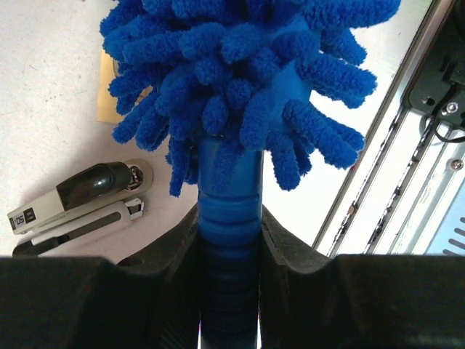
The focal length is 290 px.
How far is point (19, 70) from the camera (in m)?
0.320
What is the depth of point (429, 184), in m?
0.262
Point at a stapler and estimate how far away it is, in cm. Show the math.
Location: (107, 209)
Opposite edges: (17, 234), (153, 178)
Size in the image = sqrt((153 - 17)**2 + (234 - 178)**2) = 147 px
Actual size ~ 15.0 cm
Distance from the camera = focal length * actual size / size in the image = 290 * 15.0 / 147 = 29.6 cm
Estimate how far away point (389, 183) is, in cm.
26.8
